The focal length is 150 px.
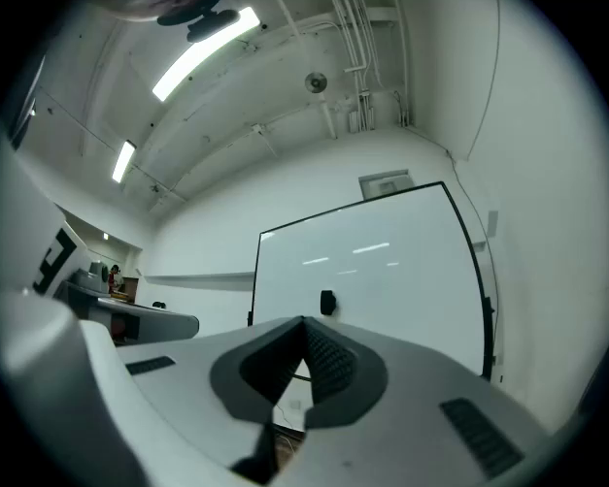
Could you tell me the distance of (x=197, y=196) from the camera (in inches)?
95.60

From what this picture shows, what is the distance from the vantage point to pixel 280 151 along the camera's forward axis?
185.2cm

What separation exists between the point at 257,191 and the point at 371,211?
138.7 centimetres

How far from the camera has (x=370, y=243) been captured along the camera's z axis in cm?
65.9

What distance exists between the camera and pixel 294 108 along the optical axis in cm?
141.1

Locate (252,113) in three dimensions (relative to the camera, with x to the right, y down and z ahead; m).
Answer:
(-0.687, -1.704, 1.475)

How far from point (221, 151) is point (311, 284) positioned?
2.217 metres

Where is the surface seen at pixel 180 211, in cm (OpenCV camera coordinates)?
(-268.9, -70.1, 258.3)

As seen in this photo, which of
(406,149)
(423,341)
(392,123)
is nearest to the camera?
(423,341)

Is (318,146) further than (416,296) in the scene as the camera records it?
Yes

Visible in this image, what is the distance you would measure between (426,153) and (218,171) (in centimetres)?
281.9

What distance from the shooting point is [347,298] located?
0.625m

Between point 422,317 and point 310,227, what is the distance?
0.720m

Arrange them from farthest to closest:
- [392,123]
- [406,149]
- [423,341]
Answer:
[392,123] > [406,149] > [423,341]

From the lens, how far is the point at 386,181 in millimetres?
1142

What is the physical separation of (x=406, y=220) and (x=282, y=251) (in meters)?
0.718

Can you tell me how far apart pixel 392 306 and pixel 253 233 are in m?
1.273

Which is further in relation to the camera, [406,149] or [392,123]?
[392,123]

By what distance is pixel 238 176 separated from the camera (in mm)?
2025

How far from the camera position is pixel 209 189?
7.485ft

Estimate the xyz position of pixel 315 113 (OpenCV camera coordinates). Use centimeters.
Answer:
(12.3, -152.7, 138.9)

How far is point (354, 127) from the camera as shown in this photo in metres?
1.475

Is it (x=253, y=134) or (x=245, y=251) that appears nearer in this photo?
(x=245, y=251)
